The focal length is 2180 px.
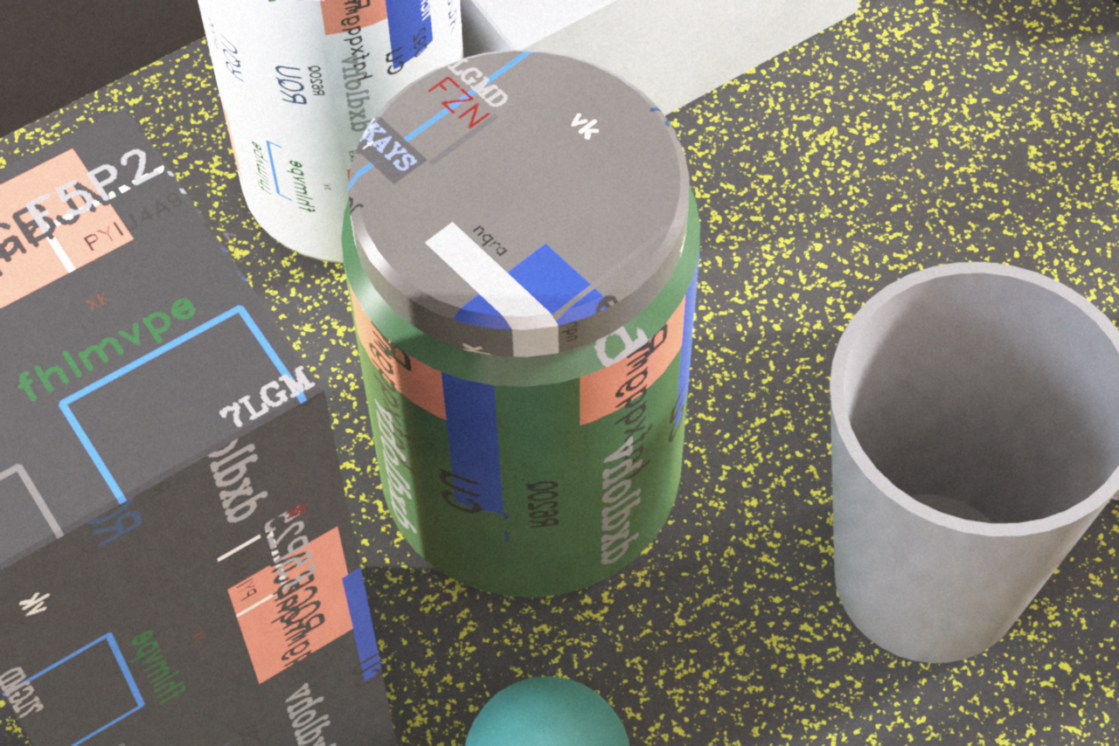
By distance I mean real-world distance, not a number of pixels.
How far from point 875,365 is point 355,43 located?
0.147 m

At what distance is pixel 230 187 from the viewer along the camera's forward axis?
0.628 meters

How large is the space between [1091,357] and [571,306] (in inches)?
5.11

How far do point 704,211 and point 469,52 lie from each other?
0.267ft

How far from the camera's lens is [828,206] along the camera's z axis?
62.3 cm

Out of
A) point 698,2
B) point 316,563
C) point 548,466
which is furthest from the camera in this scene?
point 698,2

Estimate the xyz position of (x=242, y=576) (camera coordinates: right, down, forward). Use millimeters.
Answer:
(-59, 38, 402)

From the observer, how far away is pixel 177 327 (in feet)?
1.226

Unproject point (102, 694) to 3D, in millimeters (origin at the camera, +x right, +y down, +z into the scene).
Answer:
(-85, 60, 406)

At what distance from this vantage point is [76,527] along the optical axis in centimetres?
35.5

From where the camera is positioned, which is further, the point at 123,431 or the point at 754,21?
the point at 754,21

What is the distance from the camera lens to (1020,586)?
1.648 ft

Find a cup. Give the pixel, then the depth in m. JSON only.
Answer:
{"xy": [968, 441], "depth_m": 0.550}

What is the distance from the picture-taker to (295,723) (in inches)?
18.45

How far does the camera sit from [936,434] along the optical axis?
55.0 centimetres

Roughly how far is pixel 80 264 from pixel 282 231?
0.743 ft

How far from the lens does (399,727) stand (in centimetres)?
54.4
